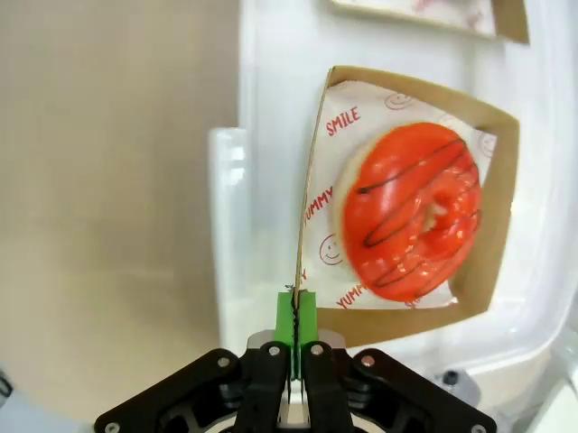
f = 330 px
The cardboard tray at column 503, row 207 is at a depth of 0.19 m.
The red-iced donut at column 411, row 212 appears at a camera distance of 0.16 m.
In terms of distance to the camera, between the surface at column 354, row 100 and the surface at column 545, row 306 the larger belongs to the surface at column 545, row 306.
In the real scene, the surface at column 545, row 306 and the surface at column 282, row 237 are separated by 0.26 m, point to point.
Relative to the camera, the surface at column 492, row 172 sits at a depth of 0.19 m.
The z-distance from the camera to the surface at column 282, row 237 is 0.19 m.
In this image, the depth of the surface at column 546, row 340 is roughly 0.23 m.
